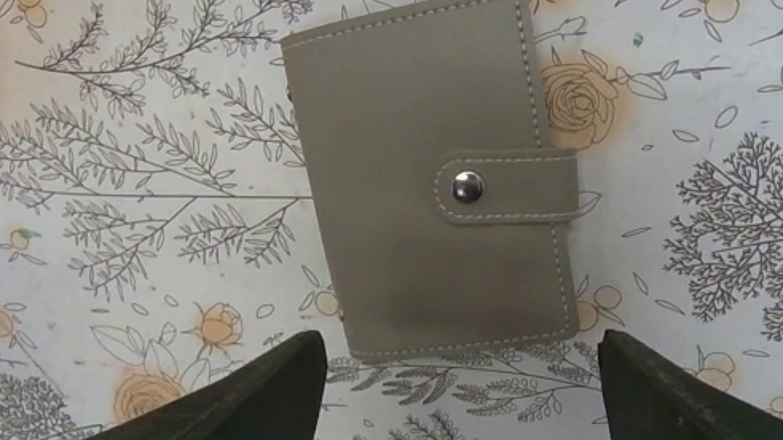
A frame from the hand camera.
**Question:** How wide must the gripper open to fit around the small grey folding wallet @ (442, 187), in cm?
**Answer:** Best guess: 8.1 centimetres.

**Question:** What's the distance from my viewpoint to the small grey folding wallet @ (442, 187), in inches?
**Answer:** It's roughly 7.2 inches from the lens.

